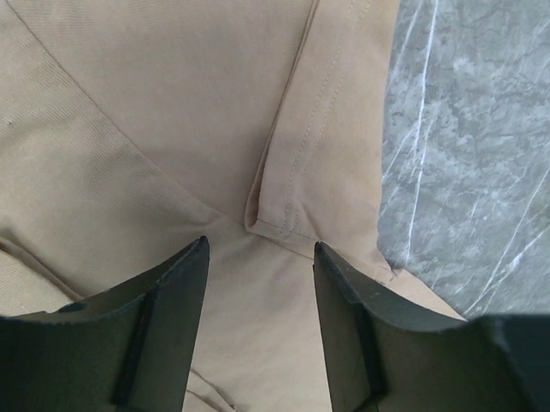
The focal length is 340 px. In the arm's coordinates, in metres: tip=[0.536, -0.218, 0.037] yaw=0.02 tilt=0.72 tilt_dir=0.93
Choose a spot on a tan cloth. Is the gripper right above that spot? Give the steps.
Tan cloth: at (148, 111)
Spot straight below the gripper: (243, 232)
Error right in the image: about -0.039 m
Error up in the image: about 0.058 m
Image right, in the arm's axes = (cos(yaw), sin(yaw)) = (cos(0.02), sin(0.02)) = (1.000, 0.020)
Image up, in the arm's axes = (-sin(yaw), cos(yaw)) = (-0.020, 1.000)
Move = error right * image right + error up * image up = -0.039 * (1.000, 0.020) + 0.058 * (-0.020, 1.000) = (-0.040, 0.057) m
New position = tip + move = (0.536, -0.218) + (-0.040, 0.057) = (0.496, -0.161) m
Distance to move = sqrt((-0.040)^2 + 0.057^2) = 0.070 m
Lined up (within 0.02 m)? 0.070 >= 0.02, so no
